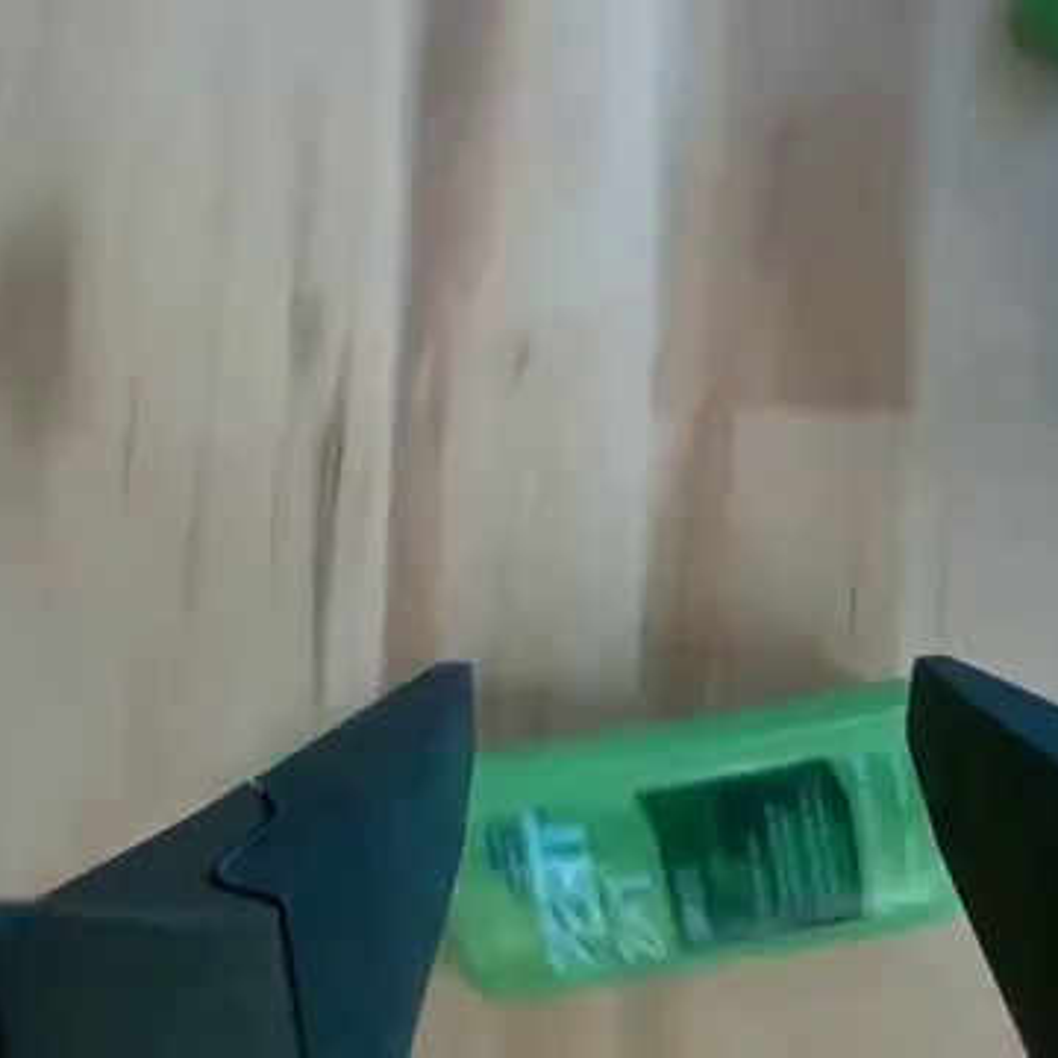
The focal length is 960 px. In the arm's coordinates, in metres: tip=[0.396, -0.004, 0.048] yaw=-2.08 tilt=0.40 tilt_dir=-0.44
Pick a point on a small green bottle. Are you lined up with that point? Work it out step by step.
Small green bottle: at (695, 841)
Where the gripper would land: (689, 649)
Error right in the picture ~ 0.000 m
Error up in the picture ~ -0.024 m
Picture right, in the arm's axes = (cos(yaw), sin(yaw)) = (cos(-2.08), sin(-2.08)) = (-0.487, -0.873)
Picture up, in the arm's axes = (-sin(yaw), cos(yaw)) = (0.873, -0.487)
Move = error right * picture right + error up * picture up = 0.000 * (-0.487, -0.873) + (-0.024) * (0.873, -0.487) = (-0.021, 0.012) m
Goal = tip + move = (0.396, -0.004) + (-0.021, 0.012) = (0.375, 0.008) m
Distance to move = sqrt((-0.021)**2 + 0.012**2) = 0.024 m
Lined up (within 0.02 m)? 0.024 >= 0.02, so no
